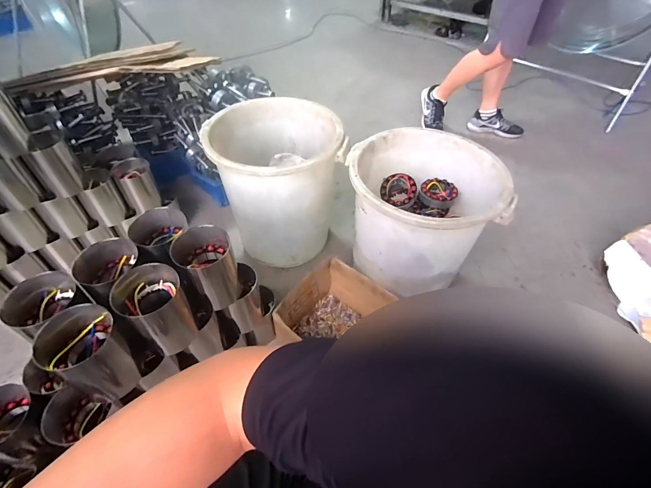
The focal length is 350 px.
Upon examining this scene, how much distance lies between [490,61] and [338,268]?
1160 millimetres

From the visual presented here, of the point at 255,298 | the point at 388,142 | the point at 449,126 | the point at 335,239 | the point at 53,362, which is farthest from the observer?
the point at 449,126

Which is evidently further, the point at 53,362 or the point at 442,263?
the point at 442,263

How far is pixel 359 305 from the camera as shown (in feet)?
3.639

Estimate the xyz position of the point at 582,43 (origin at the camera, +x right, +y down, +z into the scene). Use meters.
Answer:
(1.393, -1.091, 1.882)

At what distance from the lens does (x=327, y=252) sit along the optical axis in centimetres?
127.9

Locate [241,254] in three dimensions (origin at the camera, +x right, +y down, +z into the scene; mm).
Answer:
(-325, 42, 1347)

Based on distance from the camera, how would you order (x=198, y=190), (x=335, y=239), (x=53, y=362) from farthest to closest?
(x=198, y=190) → (x=335, y=239) → (x=53, y=362)

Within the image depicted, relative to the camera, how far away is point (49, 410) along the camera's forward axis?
63.8 centimetres

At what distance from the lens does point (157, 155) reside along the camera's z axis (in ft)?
4.879

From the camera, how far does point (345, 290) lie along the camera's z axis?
1120mm

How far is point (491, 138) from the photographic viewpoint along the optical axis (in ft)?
6.271

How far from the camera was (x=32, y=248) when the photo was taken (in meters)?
1.115

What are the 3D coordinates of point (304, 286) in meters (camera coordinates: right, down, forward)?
(-0.064, 0.132, 1.076)

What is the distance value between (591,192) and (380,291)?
1089 mm

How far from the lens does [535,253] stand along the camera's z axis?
1399 millimetres

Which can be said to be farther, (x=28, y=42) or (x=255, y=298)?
(x=28, y=42)

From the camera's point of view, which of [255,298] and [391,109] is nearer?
[255,298]

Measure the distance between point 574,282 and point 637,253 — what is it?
8.81 inches

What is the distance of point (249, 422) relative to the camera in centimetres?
28.6

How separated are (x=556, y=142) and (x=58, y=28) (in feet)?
8.785

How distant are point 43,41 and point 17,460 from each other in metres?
2.144

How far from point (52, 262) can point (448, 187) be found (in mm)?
1329
